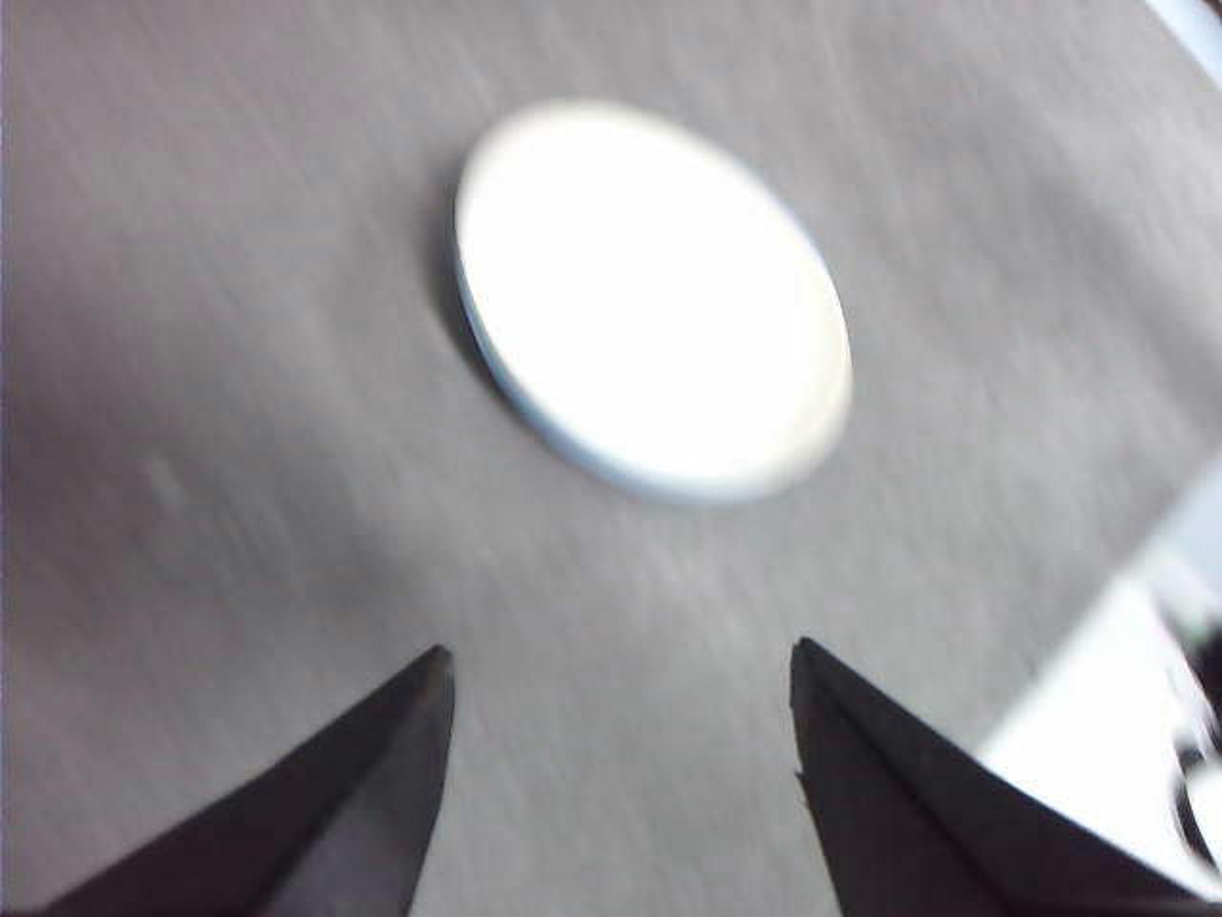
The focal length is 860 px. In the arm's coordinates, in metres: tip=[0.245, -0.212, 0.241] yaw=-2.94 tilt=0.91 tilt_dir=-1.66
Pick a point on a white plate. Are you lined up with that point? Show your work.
White plate: at (655, 316)
Spot straight below the gripper: (416, 826)
Gap right in the image ≈ 0.087 m
Gap up in the image ≈ 0.233 m
Image right, in the arm's axes = (cos(yaw), sin(yaw)) = (cos(-2.94), sin(-2.94)) = (-0.980, -0.200)
Image up, in the arm's axes = (-sin(yaw), cos(yaw)) = (0.200, -0.980)
Move = gap right · image right + gap up · image up = 0.087 · (-0.980, -0.200) + 0.233 · (0.200, -0.980) = (-0.039, -0.246) m
New position = tip + move = (0.245, -0.212) + (-0.039, -0.246) = (0.206, -0.458) m
Length of the move = √((-0.039)² + (-0.246)²) = 0.249 m
Lined up (within 0.02 m)? 0.249 ≥ 0.02, so no
